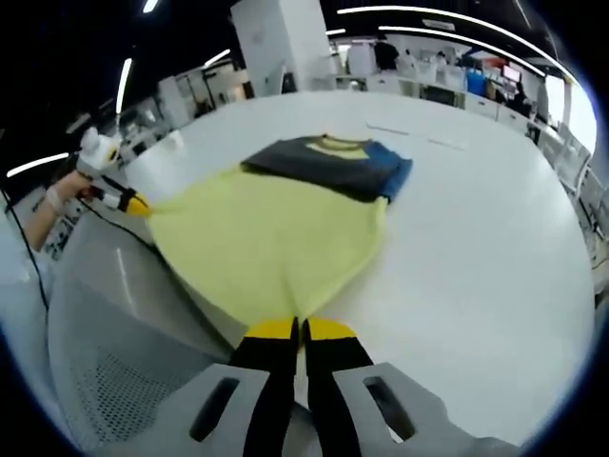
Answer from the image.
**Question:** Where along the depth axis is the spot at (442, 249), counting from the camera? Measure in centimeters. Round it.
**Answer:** 20

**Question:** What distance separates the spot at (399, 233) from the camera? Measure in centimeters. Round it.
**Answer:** 23

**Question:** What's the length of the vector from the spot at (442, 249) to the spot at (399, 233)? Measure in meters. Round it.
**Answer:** 0.06

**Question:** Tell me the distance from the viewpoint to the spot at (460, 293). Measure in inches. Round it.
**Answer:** 6

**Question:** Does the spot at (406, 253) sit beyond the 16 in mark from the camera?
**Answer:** no

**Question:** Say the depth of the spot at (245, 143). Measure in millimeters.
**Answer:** 572

